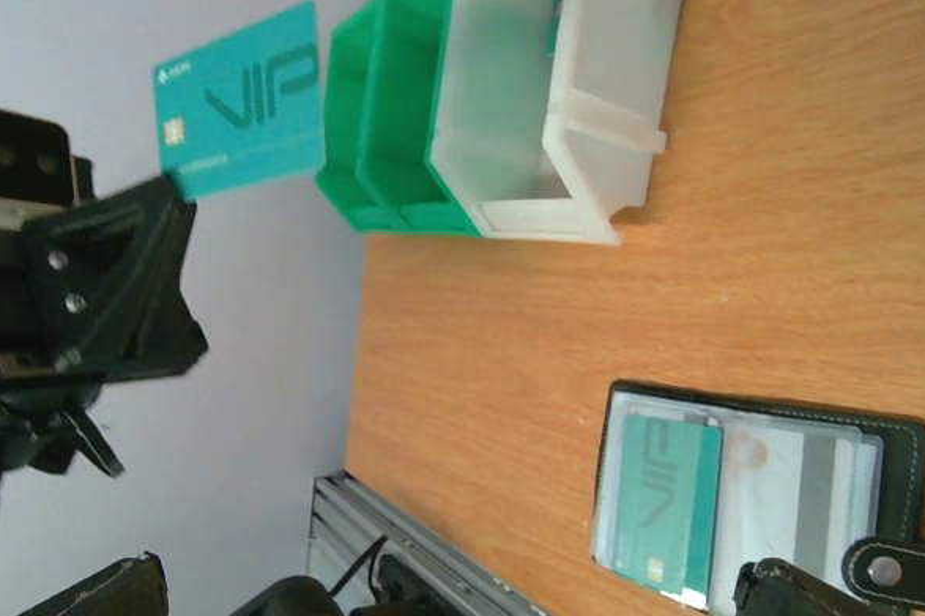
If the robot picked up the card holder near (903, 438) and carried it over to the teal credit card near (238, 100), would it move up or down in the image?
up
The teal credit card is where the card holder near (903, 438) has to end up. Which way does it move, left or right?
left
